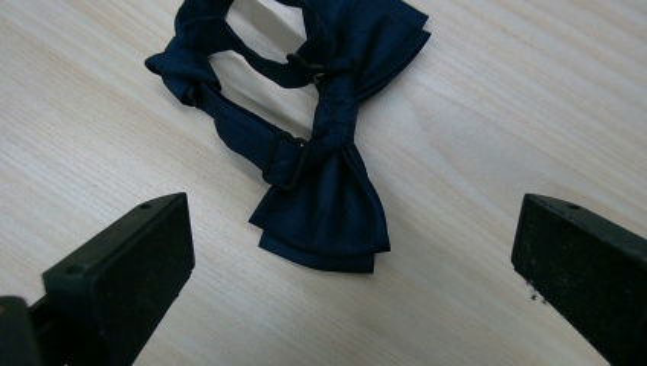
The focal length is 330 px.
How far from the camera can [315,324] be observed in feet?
0.461

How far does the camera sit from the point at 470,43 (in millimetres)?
142

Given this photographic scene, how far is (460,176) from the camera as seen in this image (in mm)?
141

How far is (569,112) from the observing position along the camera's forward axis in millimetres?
141

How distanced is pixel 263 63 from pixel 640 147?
163 mm

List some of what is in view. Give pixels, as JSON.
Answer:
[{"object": "dark navy bow tie", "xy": [324, 217]}]

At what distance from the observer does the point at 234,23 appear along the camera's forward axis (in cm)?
14.5

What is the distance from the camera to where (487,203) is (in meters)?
0.140

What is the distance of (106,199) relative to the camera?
0.143m

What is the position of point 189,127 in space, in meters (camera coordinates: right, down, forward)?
(-0.058, -0.024, 0.144)

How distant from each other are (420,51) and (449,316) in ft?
0.374

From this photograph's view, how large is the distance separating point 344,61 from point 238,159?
60mm

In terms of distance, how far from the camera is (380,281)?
14.1cm

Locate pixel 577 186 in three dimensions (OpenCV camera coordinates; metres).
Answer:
(0.108, 0.002, 0.140)

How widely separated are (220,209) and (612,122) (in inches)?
6.74
